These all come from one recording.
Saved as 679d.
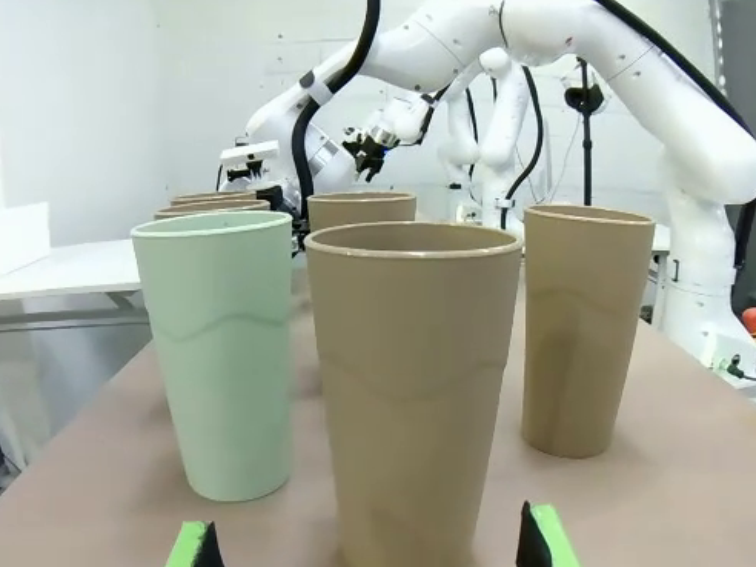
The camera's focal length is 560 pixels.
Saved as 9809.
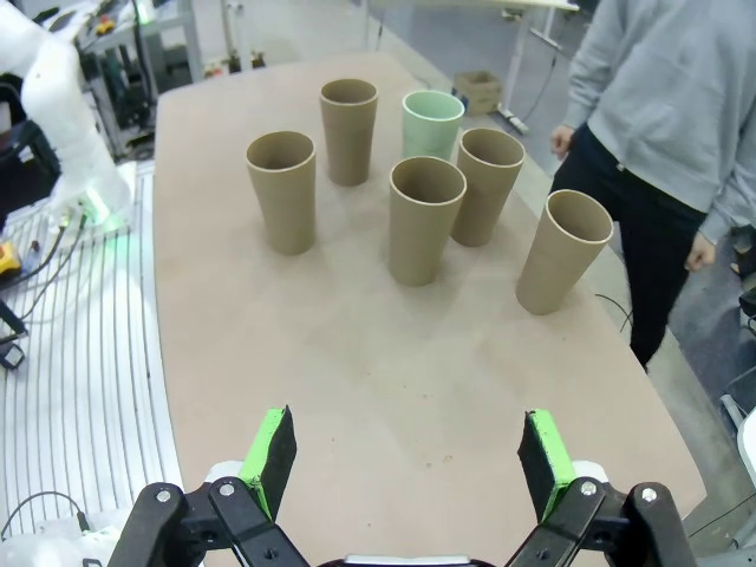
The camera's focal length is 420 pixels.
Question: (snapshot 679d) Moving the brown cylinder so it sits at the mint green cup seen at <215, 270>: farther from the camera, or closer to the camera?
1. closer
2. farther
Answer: 1

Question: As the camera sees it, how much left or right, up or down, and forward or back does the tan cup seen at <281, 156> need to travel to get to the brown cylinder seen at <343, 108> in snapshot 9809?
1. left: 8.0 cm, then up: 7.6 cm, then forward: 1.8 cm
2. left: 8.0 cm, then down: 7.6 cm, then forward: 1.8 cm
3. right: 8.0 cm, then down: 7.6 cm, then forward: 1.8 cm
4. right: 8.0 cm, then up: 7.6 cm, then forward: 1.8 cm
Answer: 4

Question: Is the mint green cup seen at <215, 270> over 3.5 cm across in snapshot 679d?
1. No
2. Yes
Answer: 2

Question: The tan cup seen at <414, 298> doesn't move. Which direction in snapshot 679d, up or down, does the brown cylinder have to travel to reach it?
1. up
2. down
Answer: 2

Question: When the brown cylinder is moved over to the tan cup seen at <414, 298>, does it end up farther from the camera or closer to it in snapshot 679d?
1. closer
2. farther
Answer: 1

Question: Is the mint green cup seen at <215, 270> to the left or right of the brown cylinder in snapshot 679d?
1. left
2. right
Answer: 1

